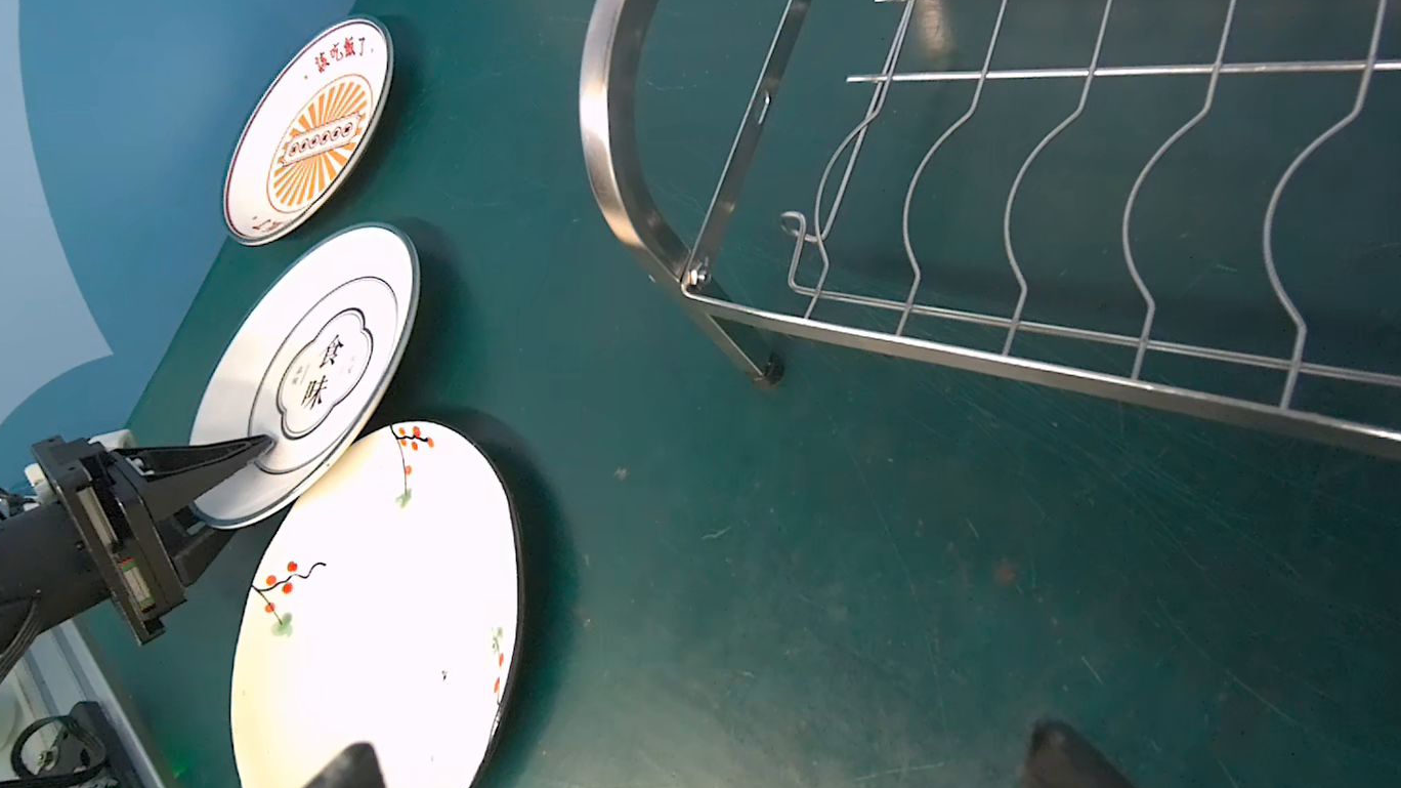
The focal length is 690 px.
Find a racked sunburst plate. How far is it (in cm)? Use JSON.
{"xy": [307, 133], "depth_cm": 58.4}
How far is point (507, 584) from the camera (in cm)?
31.3
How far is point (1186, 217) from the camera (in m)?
0.243
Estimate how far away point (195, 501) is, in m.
0.411
